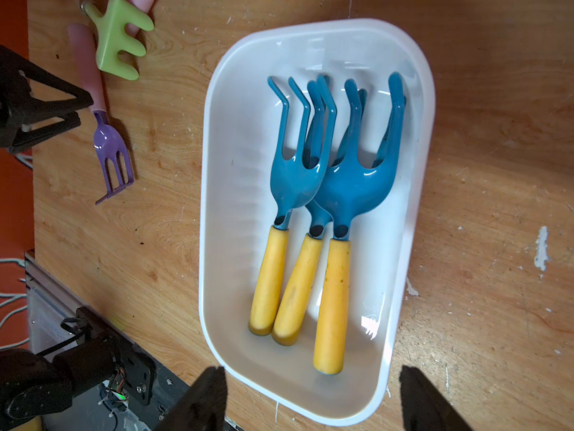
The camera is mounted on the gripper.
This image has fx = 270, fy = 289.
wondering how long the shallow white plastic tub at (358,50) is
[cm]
24.6 centimetres

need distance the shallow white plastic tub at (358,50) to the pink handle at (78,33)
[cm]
39.7 centimetres

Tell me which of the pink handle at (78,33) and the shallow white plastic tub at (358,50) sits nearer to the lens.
The shallow white plastic tub

